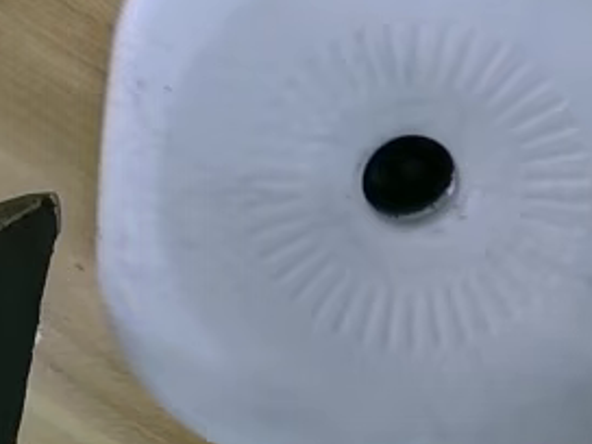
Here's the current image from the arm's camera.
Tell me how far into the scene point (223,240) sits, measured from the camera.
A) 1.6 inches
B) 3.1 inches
B
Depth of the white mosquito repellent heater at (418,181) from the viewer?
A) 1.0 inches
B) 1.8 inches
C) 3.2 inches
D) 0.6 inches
C
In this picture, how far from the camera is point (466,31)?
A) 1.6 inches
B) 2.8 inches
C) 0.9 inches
B
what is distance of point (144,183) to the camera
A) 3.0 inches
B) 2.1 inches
A
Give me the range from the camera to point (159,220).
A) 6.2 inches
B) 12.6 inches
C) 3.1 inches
C
